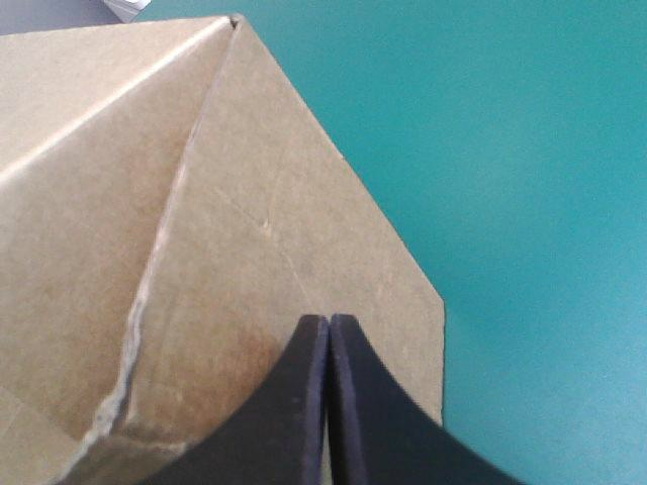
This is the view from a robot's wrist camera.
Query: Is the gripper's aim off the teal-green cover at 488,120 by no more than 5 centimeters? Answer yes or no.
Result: No.
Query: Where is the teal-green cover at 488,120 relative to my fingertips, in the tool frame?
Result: Right 9.5 centimeters, up 2.3 centimeters, forward 19.2 centimeters.
